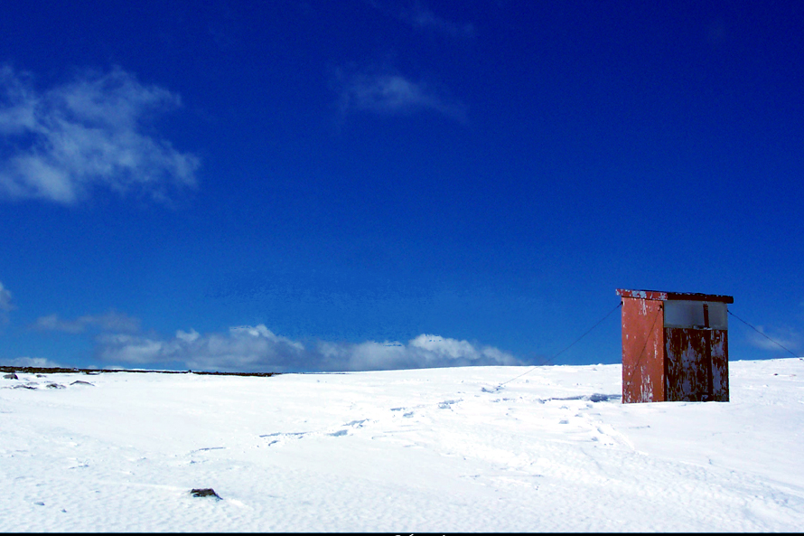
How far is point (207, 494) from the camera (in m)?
4.69
